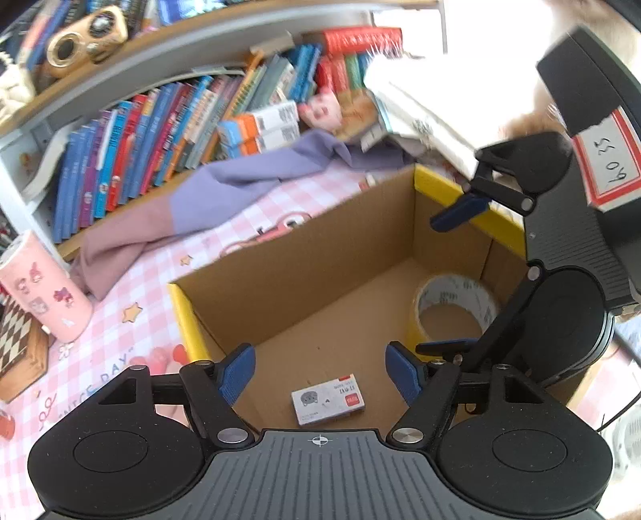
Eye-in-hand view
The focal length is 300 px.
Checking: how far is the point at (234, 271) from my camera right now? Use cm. About 22.4cm
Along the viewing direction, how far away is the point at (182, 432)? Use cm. About 5.7cm
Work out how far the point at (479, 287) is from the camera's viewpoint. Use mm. About 245mm
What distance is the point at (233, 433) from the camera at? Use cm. About 6.0cm
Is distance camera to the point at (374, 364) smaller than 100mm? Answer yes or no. No
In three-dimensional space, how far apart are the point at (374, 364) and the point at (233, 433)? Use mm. About 214mm
